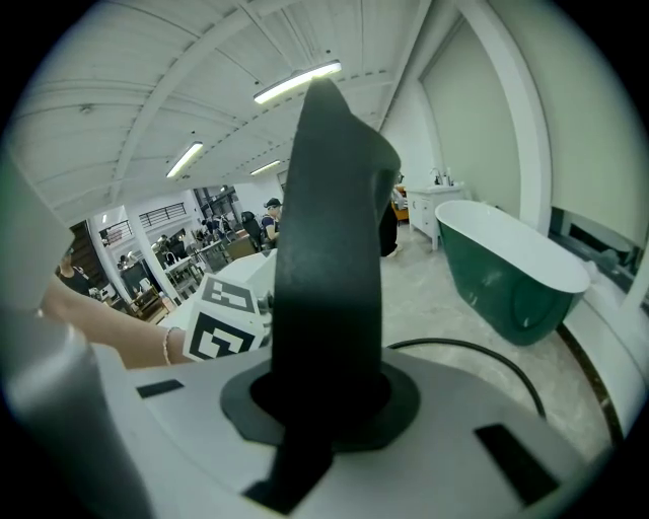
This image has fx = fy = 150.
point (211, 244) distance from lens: 3.9 meters
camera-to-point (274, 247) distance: 2.2 meters
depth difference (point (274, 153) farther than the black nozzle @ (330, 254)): 4.2 meters
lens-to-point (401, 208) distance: 2.8 meters
